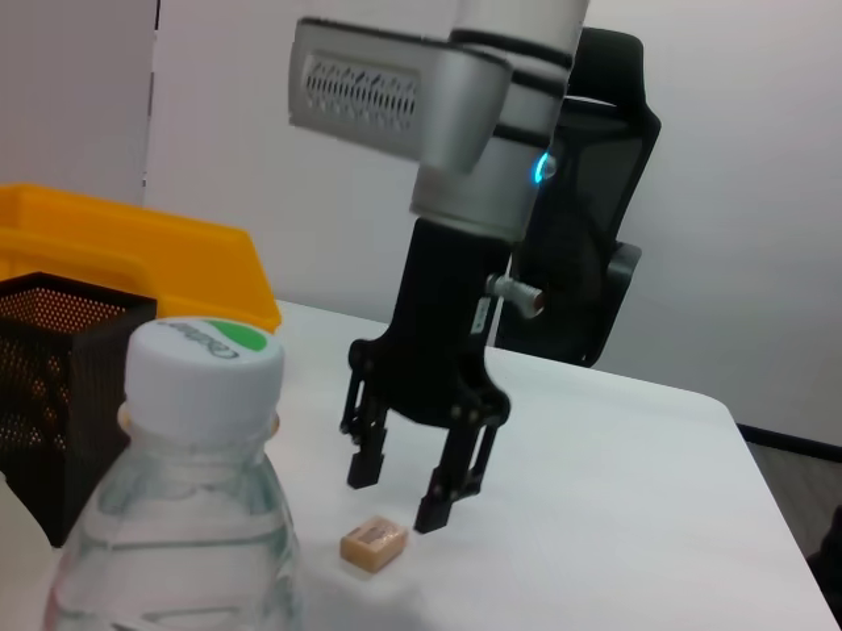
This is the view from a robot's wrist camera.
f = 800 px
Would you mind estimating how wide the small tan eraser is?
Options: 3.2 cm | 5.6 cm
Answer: 3.2 cm
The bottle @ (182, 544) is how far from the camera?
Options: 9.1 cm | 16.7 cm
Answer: 16.7 cm
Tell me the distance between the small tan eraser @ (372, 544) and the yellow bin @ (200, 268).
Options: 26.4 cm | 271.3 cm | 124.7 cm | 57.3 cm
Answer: 26.4 cm
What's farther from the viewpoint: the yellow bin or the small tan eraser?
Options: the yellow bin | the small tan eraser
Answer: the yellow bin
